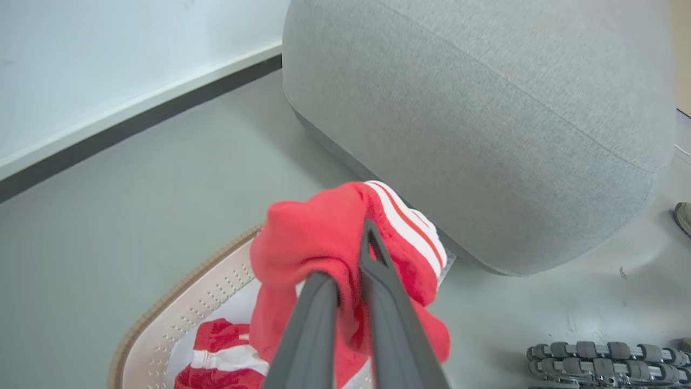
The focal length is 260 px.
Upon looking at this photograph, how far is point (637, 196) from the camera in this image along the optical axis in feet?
0.857

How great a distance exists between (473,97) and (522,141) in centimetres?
7.2

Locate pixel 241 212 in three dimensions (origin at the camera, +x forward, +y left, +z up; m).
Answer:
(0.497, 0.198, -0.010)

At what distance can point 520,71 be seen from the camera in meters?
0.275

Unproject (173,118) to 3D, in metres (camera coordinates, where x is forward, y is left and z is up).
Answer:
(0.577, 0.387, 0.200)

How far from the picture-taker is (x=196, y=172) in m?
0.522

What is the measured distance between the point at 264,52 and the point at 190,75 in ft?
0.632

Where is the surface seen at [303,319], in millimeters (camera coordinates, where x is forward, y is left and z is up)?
(65, 11, -28)

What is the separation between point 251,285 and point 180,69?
46.5cm

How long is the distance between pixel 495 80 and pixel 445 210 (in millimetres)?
183

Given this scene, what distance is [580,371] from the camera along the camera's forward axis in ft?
1.098

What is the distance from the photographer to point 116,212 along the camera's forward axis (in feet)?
1.491

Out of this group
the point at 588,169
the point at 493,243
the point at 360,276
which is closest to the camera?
the point at 360,276

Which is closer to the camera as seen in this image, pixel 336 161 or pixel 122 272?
pixel 122 272

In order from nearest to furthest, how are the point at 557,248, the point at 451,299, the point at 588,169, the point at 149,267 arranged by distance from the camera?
the point at 588,169
the point at 557,248
the point at 149,267
the point at 451,299

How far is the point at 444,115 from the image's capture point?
0.314 meters

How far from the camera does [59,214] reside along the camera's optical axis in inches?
17.08

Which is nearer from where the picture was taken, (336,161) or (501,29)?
(501,29)

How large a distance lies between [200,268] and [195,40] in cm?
47.3

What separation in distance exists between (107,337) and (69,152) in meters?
0.344

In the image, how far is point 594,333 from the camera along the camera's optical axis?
1.645ft

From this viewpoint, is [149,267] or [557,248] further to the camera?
[149,267]

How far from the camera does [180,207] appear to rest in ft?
1.577
